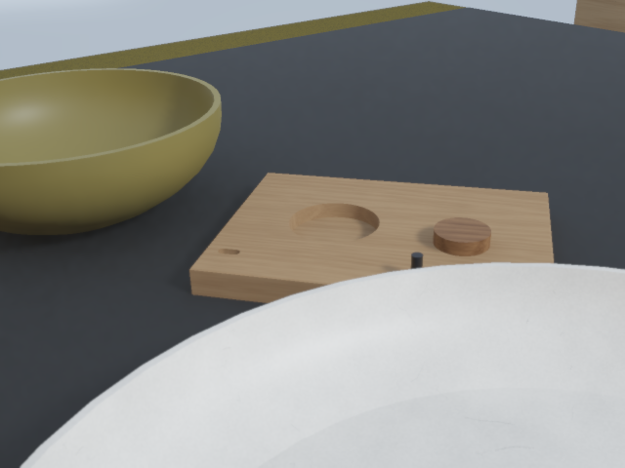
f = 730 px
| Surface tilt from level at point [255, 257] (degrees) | 0 |
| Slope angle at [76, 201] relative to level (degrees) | 68 |
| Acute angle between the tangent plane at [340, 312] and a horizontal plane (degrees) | 73 |
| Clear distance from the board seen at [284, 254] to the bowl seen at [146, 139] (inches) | 1.0 |
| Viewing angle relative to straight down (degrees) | 63 |
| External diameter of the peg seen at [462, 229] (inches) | 0.9 |
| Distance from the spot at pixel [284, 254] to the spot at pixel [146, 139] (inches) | 6.0 |
